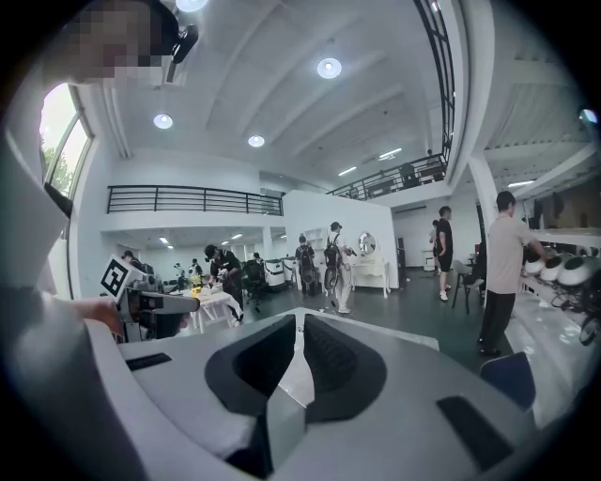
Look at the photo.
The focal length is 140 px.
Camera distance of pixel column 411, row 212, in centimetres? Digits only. 412.5
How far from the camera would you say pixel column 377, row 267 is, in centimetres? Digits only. 311.0
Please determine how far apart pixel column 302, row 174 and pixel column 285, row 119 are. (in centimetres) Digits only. 255.6
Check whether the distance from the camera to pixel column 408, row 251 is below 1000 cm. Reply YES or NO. YES.
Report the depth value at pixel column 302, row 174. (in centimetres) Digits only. 621.6
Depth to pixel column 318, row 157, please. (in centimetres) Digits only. 603.9
